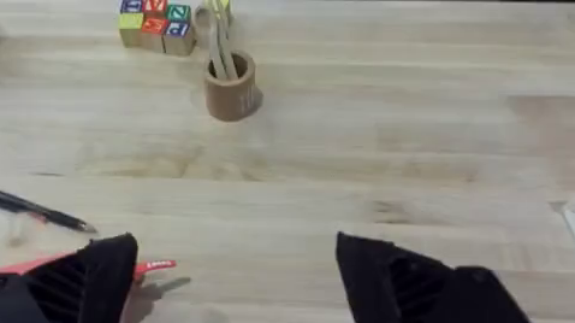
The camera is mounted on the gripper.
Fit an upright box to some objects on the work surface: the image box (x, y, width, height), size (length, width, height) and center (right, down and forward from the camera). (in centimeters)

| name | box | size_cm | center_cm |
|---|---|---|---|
| brown wooden cup | [204, 51, 58, 71] | [6.1, 5.2, 5.8] | [-6.2, -8.3, 51.3] |

